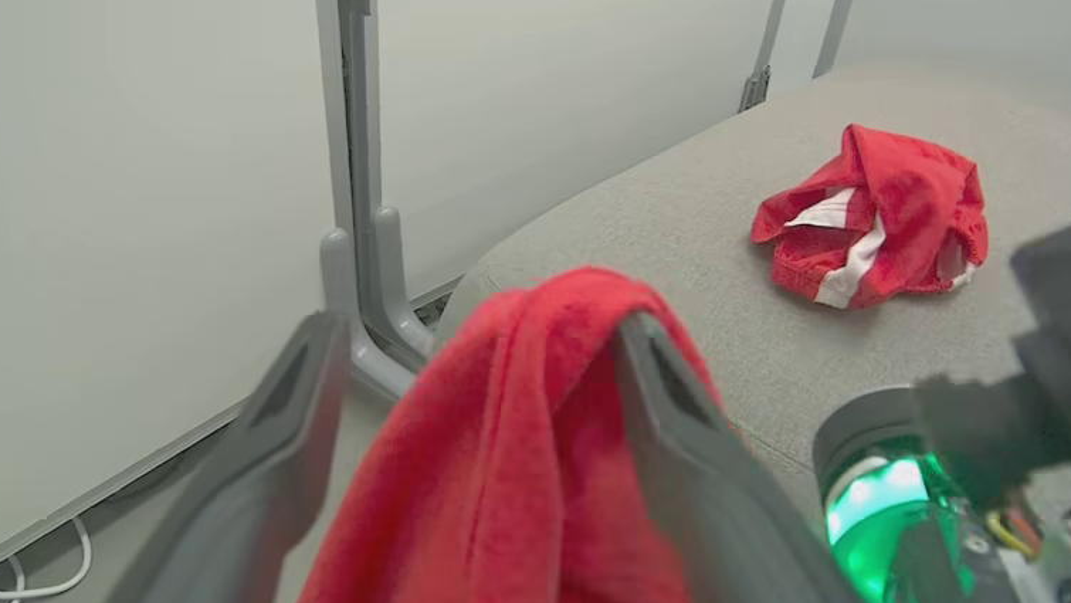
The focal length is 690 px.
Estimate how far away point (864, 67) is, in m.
1.082
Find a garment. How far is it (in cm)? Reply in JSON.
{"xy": [875, 227], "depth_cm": 46.0}
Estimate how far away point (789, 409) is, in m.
0.427
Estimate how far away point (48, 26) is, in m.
0.490
